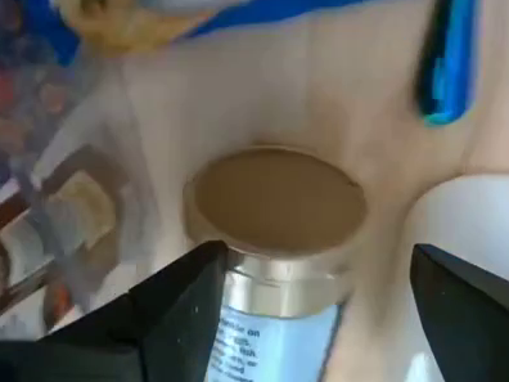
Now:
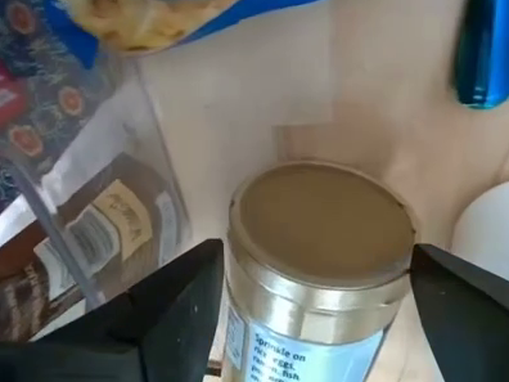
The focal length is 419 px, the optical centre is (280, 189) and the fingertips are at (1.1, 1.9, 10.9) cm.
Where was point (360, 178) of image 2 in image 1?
[318, 161]
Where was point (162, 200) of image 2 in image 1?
[128, 190]
